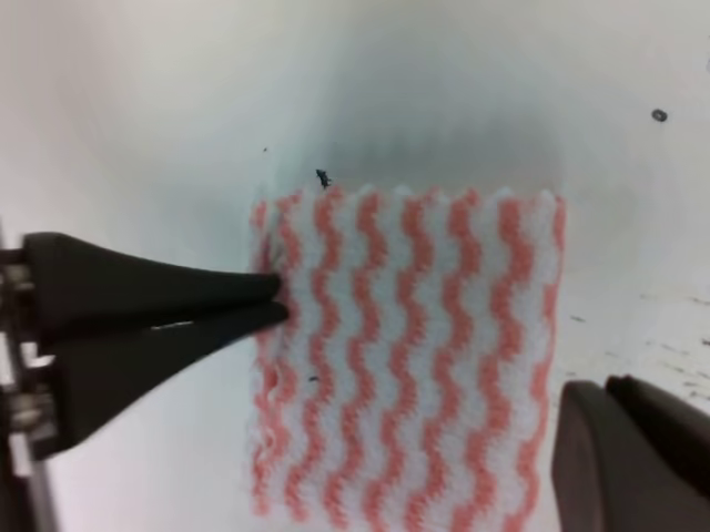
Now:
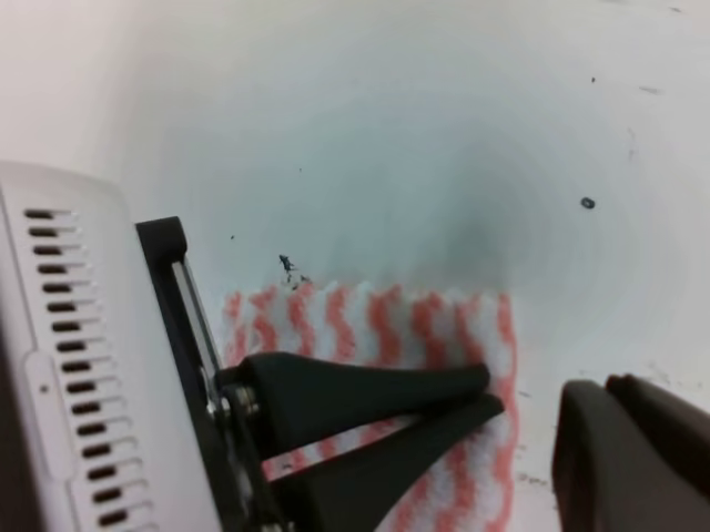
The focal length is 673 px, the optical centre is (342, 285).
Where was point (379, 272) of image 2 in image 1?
[415, 174]
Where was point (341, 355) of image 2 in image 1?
[372, 263]
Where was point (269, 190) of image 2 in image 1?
[295, 86]
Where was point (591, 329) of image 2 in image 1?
[647, 232]
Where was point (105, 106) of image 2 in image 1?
out of view
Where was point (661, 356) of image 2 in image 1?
out of view
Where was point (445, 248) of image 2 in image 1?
[488, 147]
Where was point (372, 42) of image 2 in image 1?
out of view
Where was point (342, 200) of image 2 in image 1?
[376, 95]
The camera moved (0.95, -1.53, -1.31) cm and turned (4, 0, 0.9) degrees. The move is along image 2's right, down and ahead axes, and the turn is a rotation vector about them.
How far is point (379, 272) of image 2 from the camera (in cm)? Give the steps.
Same point in image 1: (415, 174)
Lens distortion: small
Without the rotation = (415, 174) rotated by (-4, 0, -0.9) degrees = (413, 221)
Shift in y = 221 − 272 = -51 px
Pixels from centre = 221 − 285 = -64 px
Depth = (focal length × move down − pixels from centre × move ahead) ÷ shift = (673 × (-1.53) − (-64) × (-1.31)) ÷ (-51) = (-1029.69 − 83.84) ÷ (-51) = -1113.53 ÷ (-51) = 21.8 cm
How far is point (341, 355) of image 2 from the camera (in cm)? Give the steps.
Same point in image 1: (372, 263)
Lens distortion: small
Without the rotation = (372, 263) rotated by (-4, 0, -0.9) degrees = (372, 310)
Shift in y = 310 − 355 = -45 px
Pixels from centre = 310 − 285 = 25 px
Depth = (focal length × move down − pixels from centre × move ahead) ÷ shift = (673 × (-1.53) − 25 × (-1.31)) ÷ (-45) = (-1029.69 − (-32.75)) ÷ (-45) = -996.94 ÷ (-45) = 22.2 cm
